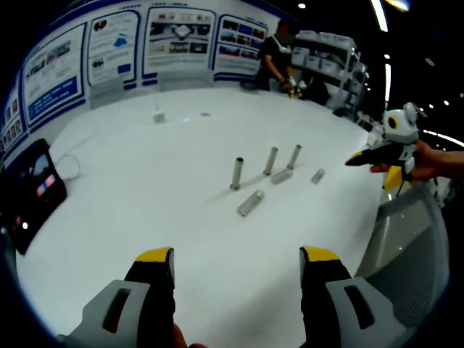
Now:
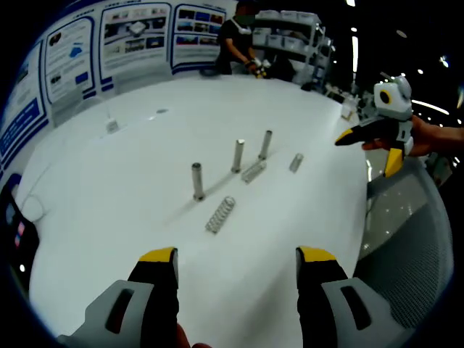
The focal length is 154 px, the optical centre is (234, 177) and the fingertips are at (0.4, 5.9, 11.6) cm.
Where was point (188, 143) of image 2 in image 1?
[228, 145]
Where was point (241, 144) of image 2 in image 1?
[276, 151]
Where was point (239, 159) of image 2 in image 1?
[271, 163]
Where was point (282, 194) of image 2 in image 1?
[302, 199]
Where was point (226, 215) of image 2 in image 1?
[256, 204]
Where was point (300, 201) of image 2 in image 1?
[316, 207]
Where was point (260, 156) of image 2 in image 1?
[288, 165]
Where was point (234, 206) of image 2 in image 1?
[263, 200]
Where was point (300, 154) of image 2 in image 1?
[322, 170]
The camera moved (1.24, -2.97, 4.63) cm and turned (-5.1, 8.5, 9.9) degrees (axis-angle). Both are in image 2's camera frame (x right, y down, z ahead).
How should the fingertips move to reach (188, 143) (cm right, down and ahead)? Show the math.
In image 1: (228, 145)
Lens distortion: too large to triangulate
Depth ≈ 29.8 cm
Right of the camera ≈ -9.4 cm
Down from the camera ≈ -6.8 cm
Offset = (right, down, depth) − fingertips = (-9.4, -6.8, 29.8) − (0.4, 5.9, 11.6) = (-9.8, -12.7, 18.2) cm
Would the fingertips close on that exact spot? no
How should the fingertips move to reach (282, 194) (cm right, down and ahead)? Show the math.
In image 1: (302, 199)
Lens distortion: small
Without the rotation = (302, 199) rotated by (5.1, -8.5, -9.9) degrees = (277, 175)
Shift in y = 175 − 194 = -19 px
Pixels from centre = 175 − 177 = -2 px
Depth = (focal length × move down − pixels from centre × move ahead) ÷ shift = (154 × (-2.97) − (-2) × 4.63) ÷ (-19) = (-457.38 − (-9.26)) ÷ (-19) = -448.12 ÷ (-19) = 23.6 cm
Right of the camera ≈ 7.6 cm
Down from the camera ≈ 2.7 cm
Offset = (right, down, depth) − fingertips = (7.6, 2.7, 23.6) − (0.4, 5.9, 11.6) = (7.2, -3.2, 12.0) cm
Would the fingertips close on that exact spot? no
